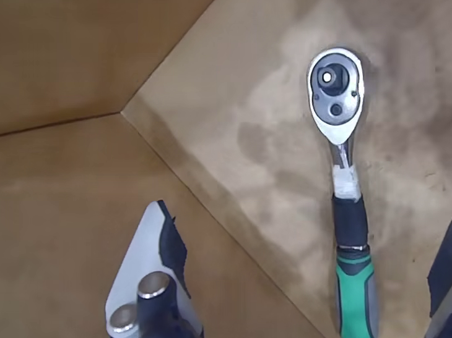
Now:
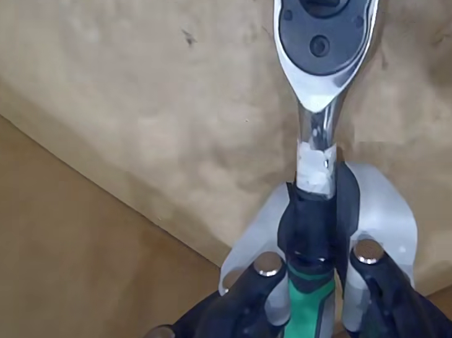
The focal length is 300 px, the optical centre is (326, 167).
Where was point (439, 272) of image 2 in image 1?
out of view
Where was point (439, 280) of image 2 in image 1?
out of view
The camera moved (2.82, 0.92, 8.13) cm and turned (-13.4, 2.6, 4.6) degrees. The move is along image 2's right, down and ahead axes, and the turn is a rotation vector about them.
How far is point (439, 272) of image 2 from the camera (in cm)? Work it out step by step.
Same point in image 1: out of view, so can't triangulate
Estimated depth: about 17.0 cm
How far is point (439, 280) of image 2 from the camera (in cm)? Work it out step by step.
Same point in image 1: out of view, so can't triangulate
Estimated depth: about 17.3 cm
